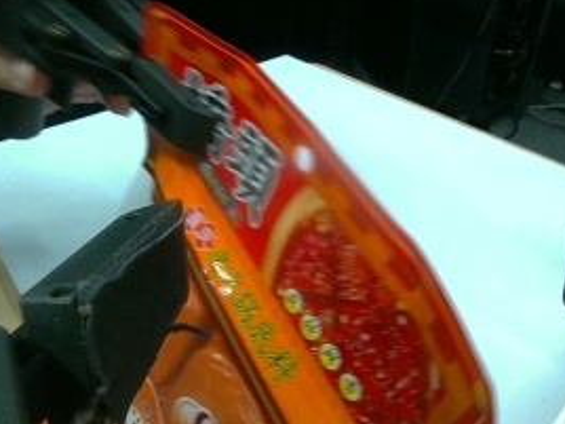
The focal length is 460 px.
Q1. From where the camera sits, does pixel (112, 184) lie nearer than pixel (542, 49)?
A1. yes

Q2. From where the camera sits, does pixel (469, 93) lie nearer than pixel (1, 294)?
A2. no

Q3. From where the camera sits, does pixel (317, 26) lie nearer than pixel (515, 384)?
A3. no

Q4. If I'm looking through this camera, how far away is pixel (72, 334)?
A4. 0.064 m

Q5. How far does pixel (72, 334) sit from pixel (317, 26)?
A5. 1.781 m

